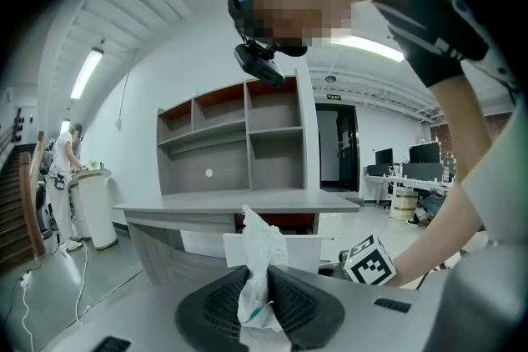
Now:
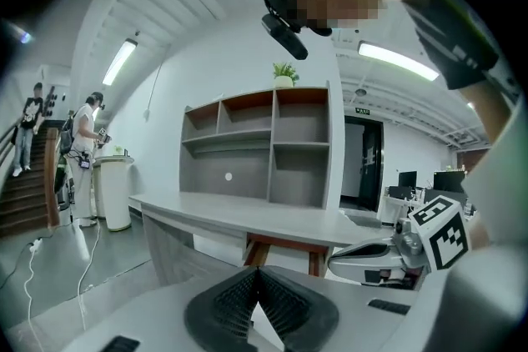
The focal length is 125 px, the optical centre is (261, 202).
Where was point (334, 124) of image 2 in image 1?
[305, 109]
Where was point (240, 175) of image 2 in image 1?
[220, 169]
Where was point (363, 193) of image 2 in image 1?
[342, 176]
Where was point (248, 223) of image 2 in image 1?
[235, 206]
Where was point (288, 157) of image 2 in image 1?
[265, 145]
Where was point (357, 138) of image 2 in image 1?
[331, 123]
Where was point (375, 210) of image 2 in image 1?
[357, 190]
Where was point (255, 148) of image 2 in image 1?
[232, 141]
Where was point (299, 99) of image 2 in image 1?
[269, 89]
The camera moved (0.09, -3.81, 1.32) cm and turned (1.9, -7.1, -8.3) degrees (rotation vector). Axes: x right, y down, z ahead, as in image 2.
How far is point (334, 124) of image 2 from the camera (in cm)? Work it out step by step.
In image 1: (305, 109)
Lens distortion: too large to triangulate
Depth by eye: about 54.9 cm
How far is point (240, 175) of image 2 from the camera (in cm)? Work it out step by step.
In image 1: (220, 169)
Lens distortion: small
Corrected for the turn = (220, 169) rotated by (-1.9, 7.1, 8.3) degrees = (241, 170)
Disparity in y = 170 - 175 = -5 px, too small to triangulate
Depth by eye: about 77.0 cm
